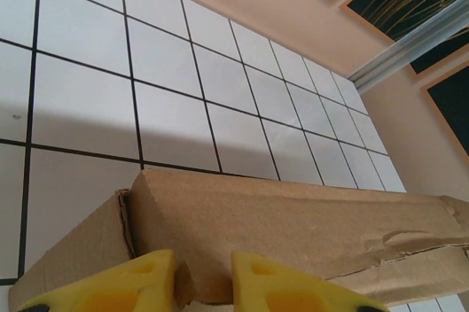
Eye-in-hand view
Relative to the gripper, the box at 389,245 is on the right.
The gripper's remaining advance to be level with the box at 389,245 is 6.3 centimetres.
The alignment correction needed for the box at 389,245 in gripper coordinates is 9.4 centimetres right and 5.1 centimetres down.
